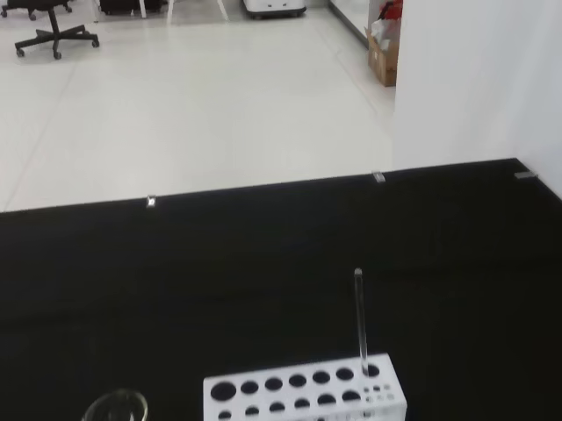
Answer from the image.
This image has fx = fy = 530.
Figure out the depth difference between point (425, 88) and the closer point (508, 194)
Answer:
0.54 meters
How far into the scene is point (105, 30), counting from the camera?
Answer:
4.69 meters
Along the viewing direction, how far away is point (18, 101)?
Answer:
3.45 meters
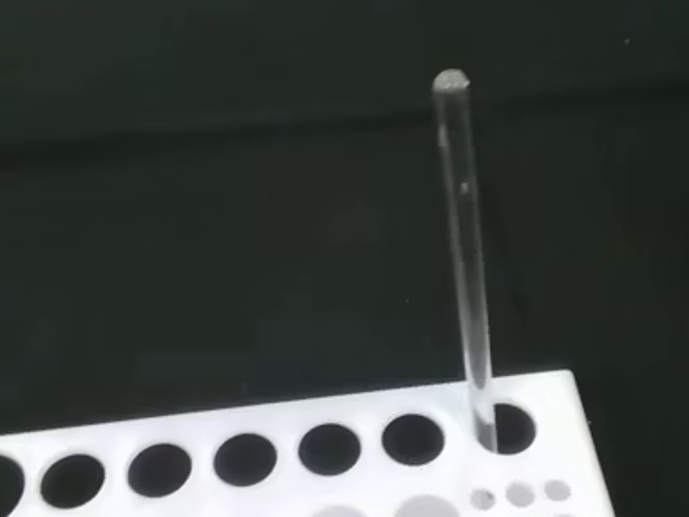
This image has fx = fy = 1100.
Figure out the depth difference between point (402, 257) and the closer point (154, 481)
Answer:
0.16 meters
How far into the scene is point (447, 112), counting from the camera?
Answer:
0.26 meters
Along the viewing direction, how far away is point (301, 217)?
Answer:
0.55 meters
